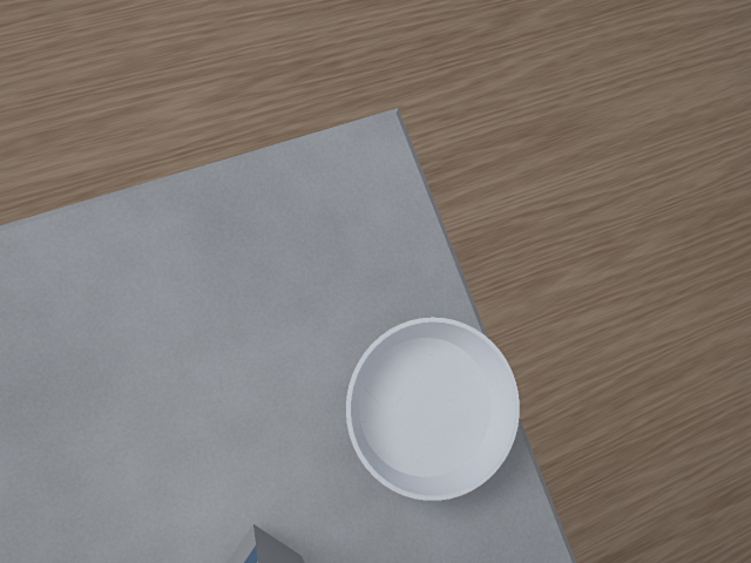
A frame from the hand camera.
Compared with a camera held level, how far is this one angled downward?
approx. 76°
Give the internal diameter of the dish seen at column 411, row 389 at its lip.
approx. 48mm
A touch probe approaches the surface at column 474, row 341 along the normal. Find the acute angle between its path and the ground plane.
approx. 23°
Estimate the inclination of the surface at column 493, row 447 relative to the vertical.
approx. 24°
